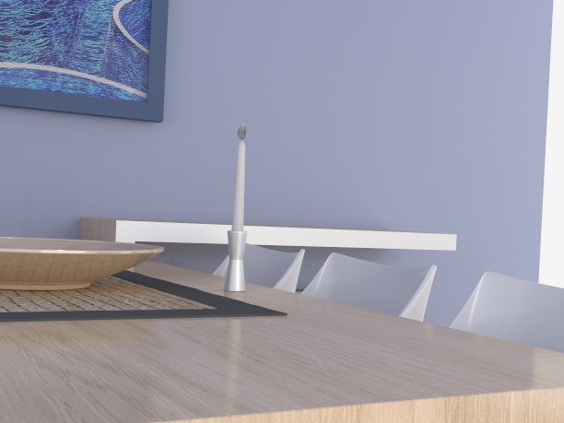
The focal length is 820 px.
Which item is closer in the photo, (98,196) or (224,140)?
(98,196)

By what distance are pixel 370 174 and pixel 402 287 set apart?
1.64 meters

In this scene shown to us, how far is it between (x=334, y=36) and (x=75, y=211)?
126 cm

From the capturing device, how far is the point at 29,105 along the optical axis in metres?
2.77

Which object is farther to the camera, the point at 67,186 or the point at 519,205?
the point at 519,205

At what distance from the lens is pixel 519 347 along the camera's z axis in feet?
3.45

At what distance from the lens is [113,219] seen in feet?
8.54

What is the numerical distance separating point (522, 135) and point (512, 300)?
2511 millimetres

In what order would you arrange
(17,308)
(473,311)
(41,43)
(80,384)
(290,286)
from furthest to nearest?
(41,43), (290,286), (473,311), (17,308), (80,384)

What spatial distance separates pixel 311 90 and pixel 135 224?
1.10 metres

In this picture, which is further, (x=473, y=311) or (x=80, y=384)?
(x=473, y=311)

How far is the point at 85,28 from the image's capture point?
2851mm

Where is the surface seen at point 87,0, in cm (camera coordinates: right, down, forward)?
(-66, -71, 285)

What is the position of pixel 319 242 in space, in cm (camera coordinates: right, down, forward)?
(13, 11, 282)

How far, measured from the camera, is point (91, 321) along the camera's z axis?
3.80ft

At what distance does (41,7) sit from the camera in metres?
2.79

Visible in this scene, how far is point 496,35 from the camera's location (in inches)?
147

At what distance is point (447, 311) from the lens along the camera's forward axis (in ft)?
11.9

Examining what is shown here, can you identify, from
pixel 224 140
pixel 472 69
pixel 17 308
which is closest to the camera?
pixel 17 308

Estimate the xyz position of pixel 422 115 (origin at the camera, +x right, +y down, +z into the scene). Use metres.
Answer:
(0.62, -0.42, 3.56)

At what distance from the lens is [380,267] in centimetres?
194

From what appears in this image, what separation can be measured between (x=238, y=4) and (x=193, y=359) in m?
2.48

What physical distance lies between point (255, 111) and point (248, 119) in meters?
0.05
